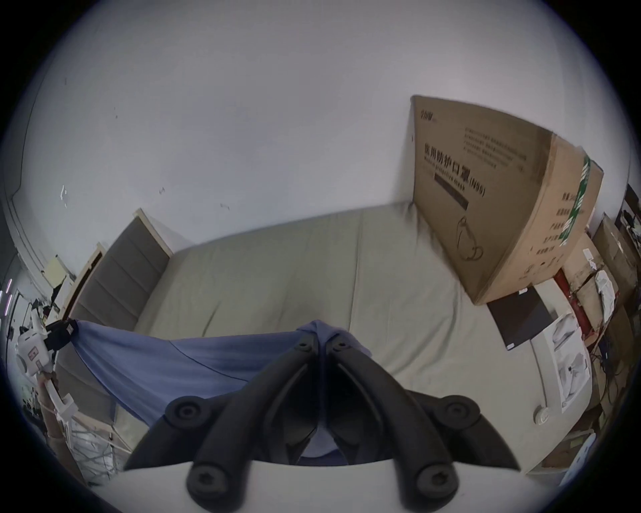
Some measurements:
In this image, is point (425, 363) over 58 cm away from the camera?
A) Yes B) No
B) No
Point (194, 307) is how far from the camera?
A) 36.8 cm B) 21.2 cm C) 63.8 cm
C) 63.8 cm
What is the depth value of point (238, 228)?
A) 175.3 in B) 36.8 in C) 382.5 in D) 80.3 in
B) 36.8 in
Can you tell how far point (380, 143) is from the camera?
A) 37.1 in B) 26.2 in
B) 26.2 in
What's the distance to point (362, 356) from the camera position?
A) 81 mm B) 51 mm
A) 81 mm
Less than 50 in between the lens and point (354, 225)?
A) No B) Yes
B) Yes
